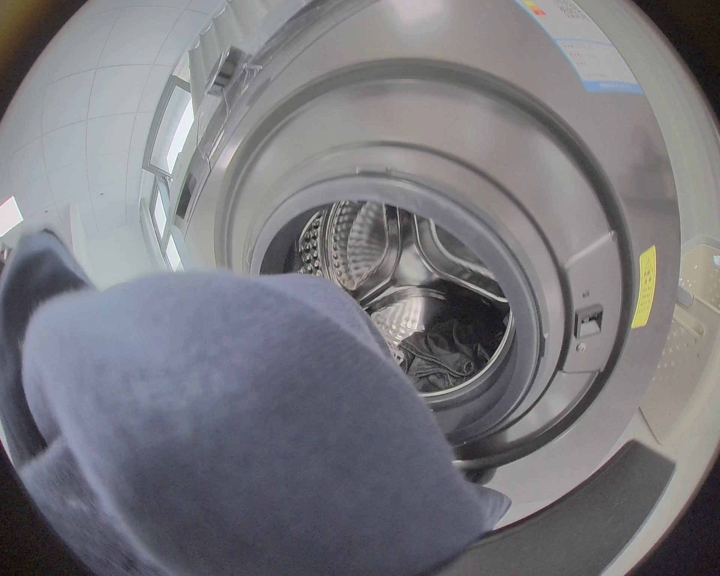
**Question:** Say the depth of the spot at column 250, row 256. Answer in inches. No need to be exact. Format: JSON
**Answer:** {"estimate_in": 8}

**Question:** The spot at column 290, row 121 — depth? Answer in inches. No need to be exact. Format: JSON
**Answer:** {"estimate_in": 5}

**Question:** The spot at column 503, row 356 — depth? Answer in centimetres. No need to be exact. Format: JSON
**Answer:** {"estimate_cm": 18}

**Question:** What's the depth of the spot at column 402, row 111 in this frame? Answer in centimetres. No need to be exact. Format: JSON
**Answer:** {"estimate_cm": 9}

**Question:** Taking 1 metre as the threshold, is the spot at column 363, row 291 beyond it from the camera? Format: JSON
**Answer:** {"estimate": false}

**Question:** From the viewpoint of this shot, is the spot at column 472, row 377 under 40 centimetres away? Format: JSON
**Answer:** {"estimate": true}

